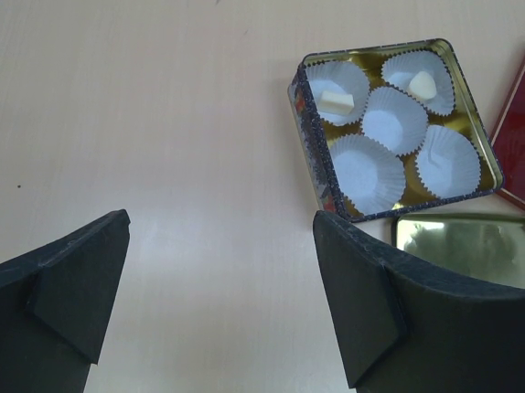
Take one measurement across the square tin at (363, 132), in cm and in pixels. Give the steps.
True size ~ 18.3 cm
Endpoints: (302, 147), (475, 107)
Apparent size = sqrt((475 - 302)**2 + (147 - 107)**2) = 178 px
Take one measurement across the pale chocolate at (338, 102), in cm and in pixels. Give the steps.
True size ~ 3.6 cm
Endpoints: (320, 100), (353, 105)
Apparent size = sqrt((353 - 320)**2 + (105 - 100)**2) = 33 px
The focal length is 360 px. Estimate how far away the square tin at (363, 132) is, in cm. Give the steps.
Distance = focal length * true size / apparent size = 360 * 18.3 / 178 = 37.0 cm
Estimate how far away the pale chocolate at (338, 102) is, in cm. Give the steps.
Distance = focal length * true size / apparent size = 360 * 3.6 / 33 = 39.3 cm
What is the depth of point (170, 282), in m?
0.33
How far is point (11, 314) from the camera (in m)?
0.07
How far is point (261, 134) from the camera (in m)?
0.38
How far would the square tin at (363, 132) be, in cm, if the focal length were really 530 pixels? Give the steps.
Distance = focal length * true size / apparent size = 530 * 18.3 / 178 = 54.5 cm
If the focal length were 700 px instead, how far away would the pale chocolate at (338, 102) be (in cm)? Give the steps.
Distance = focal length * true size / apparent size = 700 * 3.6 / 33 = 76.4 cm
